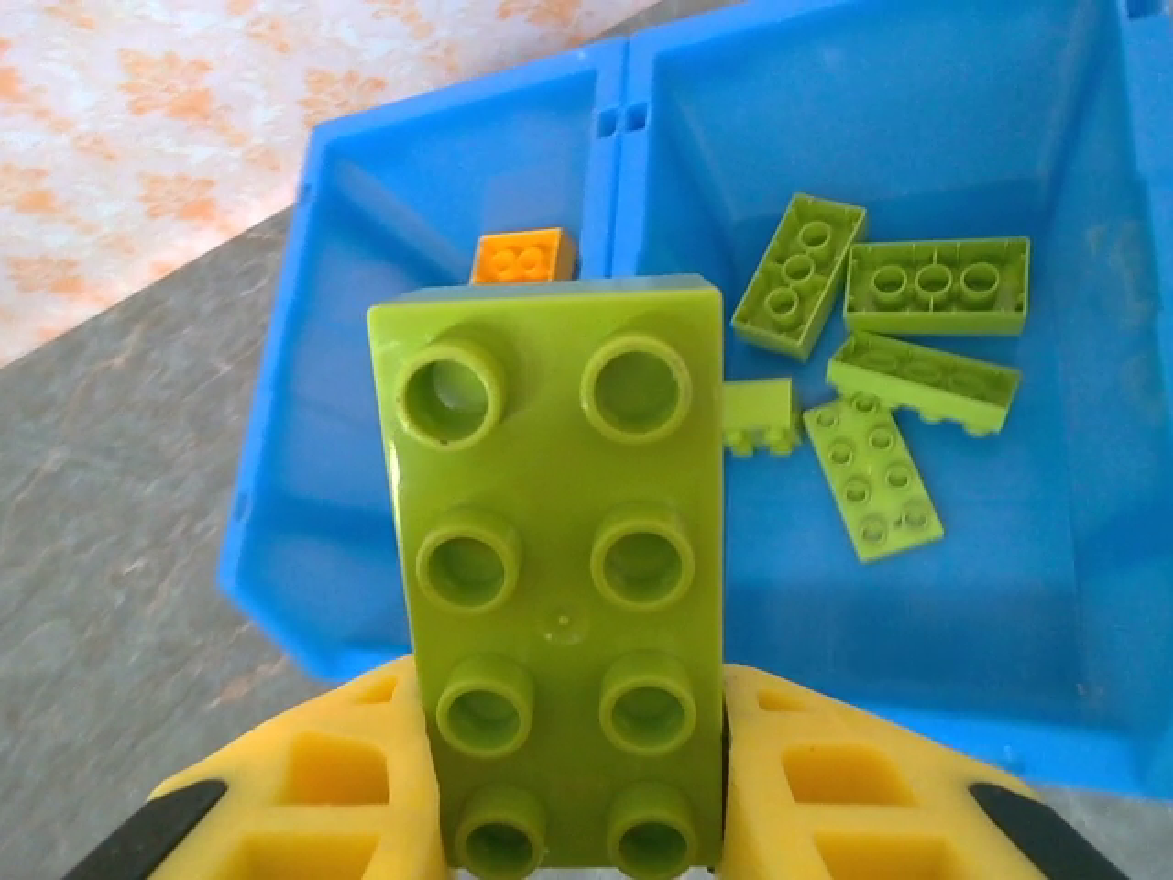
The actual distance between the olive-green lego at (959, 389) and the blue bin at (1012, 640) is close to 9.1 cm.
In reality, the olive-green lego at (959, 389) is 2.4 cm wide.
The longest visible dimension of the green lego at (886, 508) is 6.2 cm.
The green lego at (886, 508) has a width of 3.0 cm.
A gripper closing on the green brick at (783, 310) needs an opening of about 3.5 cm.
